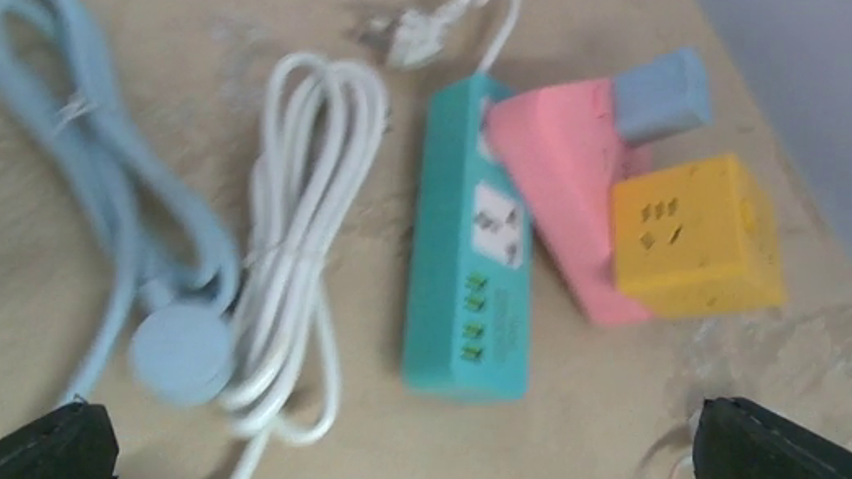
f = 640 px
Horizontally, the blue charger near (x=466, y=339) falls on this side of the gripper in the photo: right
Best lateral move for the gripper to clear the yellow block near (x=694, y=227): left.
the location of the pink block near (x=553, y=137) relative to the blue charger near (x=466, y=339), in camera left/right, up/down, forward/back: 4.4 centimeters right, 8.8 centimeters up and 3.0 centimeters forward
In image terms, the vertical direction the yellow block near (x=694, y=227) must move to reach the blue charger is down.
